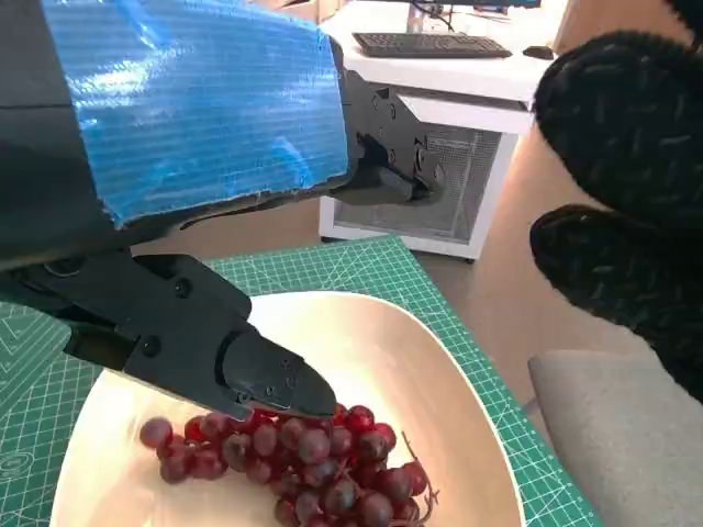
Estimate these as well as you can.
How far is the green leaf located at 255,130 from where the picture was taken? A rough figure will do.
No green leaf in view, so I can't say.
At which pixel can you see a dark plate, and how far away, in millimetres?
I can't tell, because I don't see any dark plate.
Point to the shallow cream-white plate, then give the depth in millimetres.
441,363, 298 mm
